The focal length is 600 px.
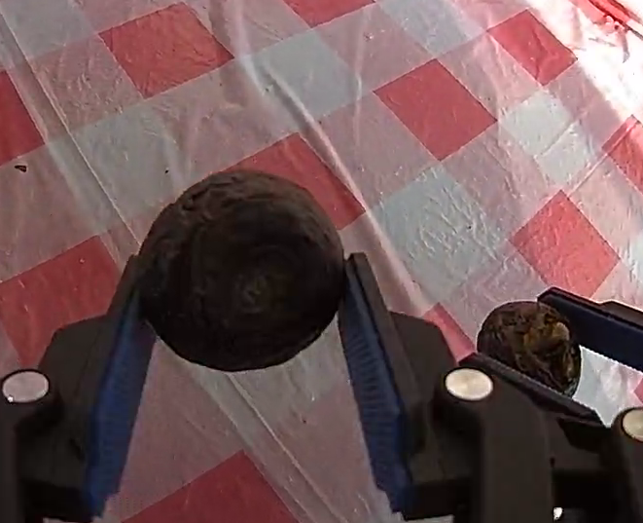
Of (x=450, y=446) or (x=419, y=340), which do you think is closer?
(x=450, y=446)

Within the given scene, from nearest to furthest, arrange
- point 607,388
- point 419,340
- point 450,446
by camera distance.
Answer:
1. point 450,446
2. point 419,340
3. point 607,388

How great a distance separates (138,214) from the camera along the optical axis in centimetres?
26.3

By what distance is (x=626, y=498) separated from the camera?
68 mm

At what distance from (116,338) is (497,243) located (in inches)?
9.62

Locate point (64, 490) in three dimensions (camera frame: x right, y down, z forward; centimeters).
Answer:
(-3.2, 3.1, 6.9)

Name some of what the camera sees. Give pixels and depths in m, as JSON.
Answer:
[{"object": "dark brown round fruit", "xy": [242, 265], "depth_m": 0.104}]

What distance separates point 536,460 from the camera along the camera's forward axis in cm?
7.3

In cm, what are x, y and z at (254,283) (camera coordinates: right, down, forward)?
(-1.2, 0.4, 10.5)

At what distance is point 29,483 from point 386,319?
2.48 inches

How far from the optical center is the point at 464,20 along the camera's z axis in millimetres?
378

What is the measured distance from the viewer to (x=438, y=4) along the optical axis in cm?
37.9

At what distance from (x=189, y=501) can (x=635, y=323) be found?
0.17m

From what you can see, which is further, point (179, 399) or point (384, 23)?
point (384, 23)

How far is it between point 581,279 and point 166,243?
0.27 metres

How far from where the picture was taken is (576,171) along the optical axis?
0.34 m

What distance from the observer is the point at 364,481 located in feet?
0.79

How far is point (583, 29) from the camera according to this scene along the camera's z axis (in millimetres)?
412
